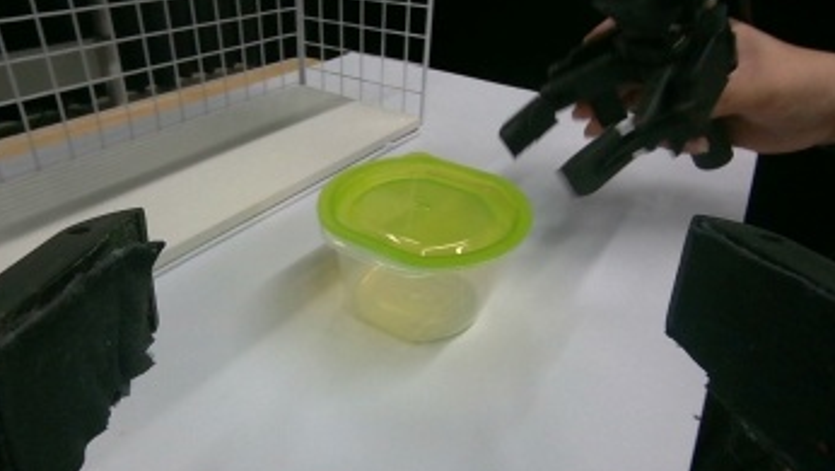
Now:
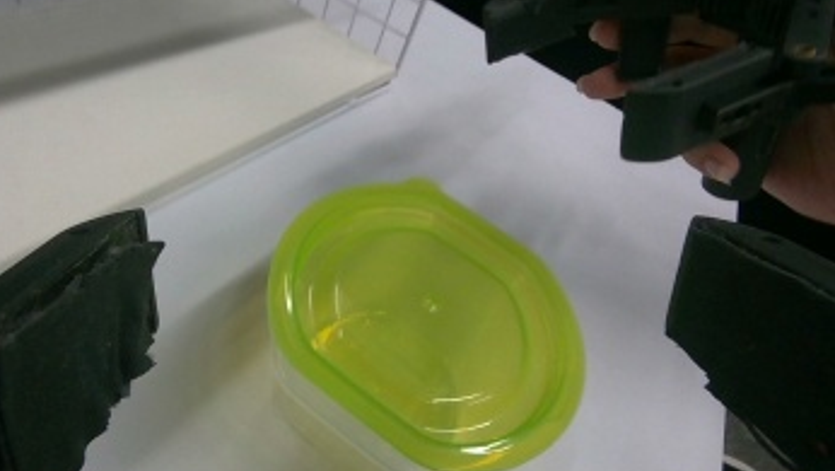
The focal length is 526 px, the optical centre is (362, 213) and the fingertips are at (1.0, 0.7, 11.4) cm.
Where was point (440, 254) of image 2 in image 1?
[433, 190]
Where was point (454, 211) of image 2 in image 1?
[442, 164]
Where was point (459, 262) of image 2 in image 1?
[447, 191]
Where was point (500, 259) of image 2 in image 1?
[474, 183]
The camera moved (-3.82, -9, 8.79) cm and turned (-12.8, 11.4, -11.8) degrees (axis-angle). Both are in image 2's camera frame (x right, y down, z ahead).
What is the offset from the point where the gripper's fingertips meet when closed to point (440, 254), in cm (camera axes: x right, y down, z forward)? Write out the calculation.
In image 1: (433, 190)
Lens distortion: small
With the camera's turn undone = (433, 190) rotated by (12.8, -11.4, 11.8) degrees = (344, 75)
Disparity in y = 75 - 254 = -179 px
Pixels from centre = 75 - 213 = -138 px
Depth = (focal length × move down - pixels from centre × move ahead) / disparity = (526 × (-9) - (-138) × 8.79) / (-179) = (-4734 - (-1213.02)) / (-179) = -3520.98 / (-179) = 19.7 cm
Right of the camera = (x - centre x) × depth / focal length = (440 - 362) × 19.7 / 526 = 2.9 cm
Down from the camera = (y - centre y) × depth / focal length = (254 - 213) × 19.7 / 526 = 1.5 cm
From the fingertips = (right, down, depth) - fingertips = (2.9, 1.5, 19.7) - (1.0, 0.7, 11.4) = (1.9, 0.8, 8.3) cm
Would closing now pinch that exact spot? no
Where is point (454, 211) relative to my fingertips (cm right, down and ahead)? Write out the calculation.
In image 1: (442, 164)
Lens distortion: small
With the camera's turn undone = (442, 164) rotated by (12.8, -11.4, 11.8) degrees = (359, 50)
Disparity in y = 50 - 211 = -161 px
Pixels from centre = 50 - 213 = -163 px
Depth = (focal length × move down - pixels from centre × move ahead) / disparity = (526 × (-9) - (-163) × 8.79) / (-161) = (-4734 - (-1432.77)) / (-161) = -3301.23 / (-161) = 20.5 cm
Right of the camera = (x - centre x) × depth / focal length = (454 - 362) × 20.5 / 526 = 3.6 cm
Down from the camera = (y - centre y) × depth / focal length = (211 - 213) × 20.5 / 526 = -0.1 cm
From the fingertips = (right, down, depth) - fingertips = (3.6, -0.1, 20.5) - (1.0, 0.7, 11.4) = (2.6, -0.8, 9.1) cm
Would closing now pinch that exact spot? no
